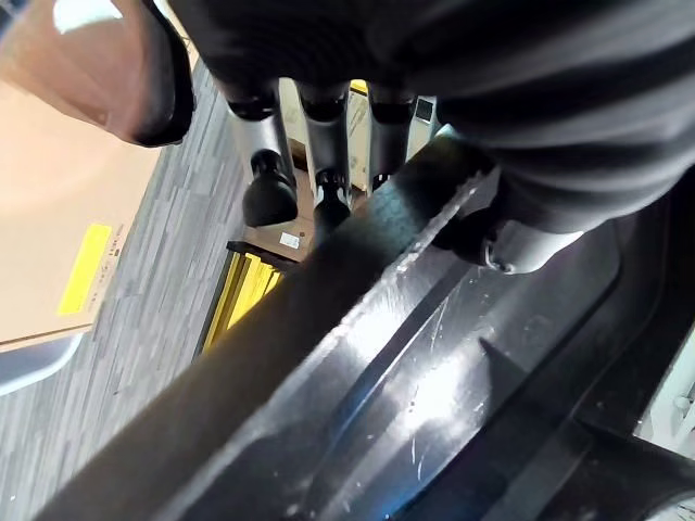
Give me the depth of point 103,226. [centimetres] 41.2
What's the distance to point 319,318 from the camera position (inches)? 3.1
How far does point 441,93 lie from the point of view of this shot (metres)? 0.066
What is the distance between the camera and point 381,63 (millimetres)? 70
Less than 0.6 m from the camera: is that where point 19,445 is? No.
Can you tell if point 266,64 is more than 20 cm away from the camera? No.
